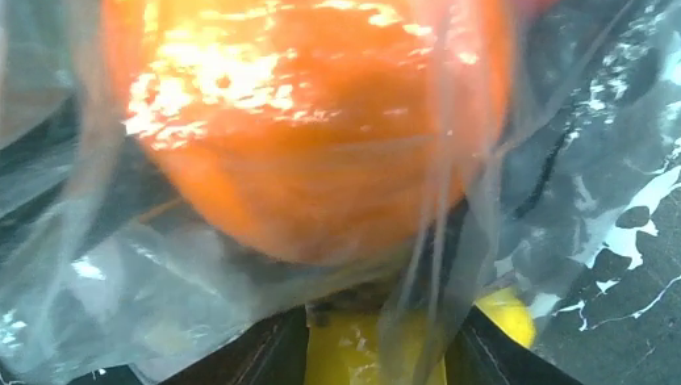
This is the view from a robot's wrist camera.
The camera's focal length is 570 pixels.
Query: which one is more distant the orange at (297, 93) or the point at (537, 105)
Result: the point at (537, 105)
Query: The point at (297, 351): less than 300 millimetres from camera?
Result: yes
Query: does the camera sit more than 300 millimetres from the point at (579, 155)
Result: no
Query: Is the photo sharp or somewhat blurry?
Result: Somewhat blurry
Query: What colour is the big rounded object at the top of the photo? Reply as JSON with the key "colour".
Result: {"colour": "orange"}
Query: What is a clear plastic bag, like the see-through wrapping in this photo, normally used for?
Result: Holding or carrying items
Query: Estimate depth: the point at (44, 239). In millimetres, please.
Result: 153 millimetres
